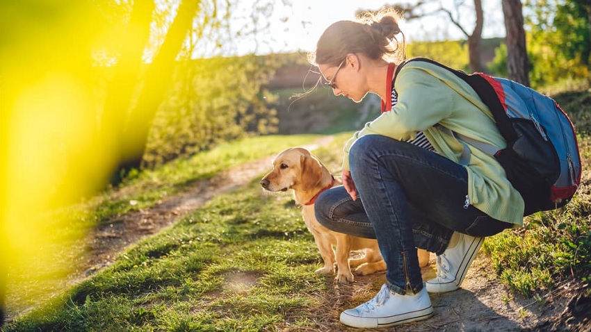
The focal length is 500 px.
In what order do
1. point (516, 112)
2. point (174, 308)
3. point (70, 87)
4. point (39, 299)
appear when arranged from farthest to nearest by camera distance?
point (70, 87), point (39, 299), point (174, 308), point (516, 112)

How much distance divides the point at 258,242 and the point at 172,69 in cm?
666

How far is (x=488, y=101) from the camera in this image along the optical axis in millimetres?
2691

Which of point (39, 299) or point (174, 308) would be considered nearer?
point (174, 308)

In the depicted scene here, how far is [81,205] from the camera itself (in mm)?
8086

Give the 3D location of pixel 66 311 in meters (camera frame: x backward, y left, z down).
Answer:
(-3.44, 1.58, 1.00)

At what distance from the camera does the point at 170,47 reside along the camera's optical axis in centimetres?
1017

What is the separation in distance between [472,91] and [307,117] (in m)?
28.7

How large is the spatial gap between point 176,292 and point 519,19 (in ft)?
27.2

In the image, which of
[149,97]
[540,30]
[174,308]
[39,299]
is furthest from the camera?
[540,30]

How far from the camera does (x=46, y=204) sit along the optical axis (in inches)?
338

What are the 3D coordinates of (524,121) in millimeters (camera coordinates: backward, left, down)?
(-2637, -1209, -237)

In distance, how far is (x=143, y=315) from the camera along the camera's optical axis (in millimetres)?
3270

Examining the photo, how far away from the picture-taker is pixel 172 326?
118 inches

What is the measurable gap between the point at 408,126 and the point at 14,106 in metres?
6.39

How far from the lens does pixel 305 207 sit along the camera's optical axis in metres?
4.02

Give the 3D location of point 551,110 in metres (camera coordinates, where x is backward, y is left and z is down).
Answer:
(-2.72, -1.39, -0.30)

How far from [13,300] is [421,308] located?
130 inches

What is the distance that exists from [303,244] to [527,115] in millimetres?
2540

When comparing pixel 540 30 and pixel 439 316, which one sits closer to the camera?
pixel 439 316

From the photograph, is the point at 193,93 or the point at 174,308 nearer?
the point at 174,308

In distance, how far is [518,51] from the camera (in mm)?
9398

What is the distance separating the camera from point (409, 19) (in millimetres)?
12797
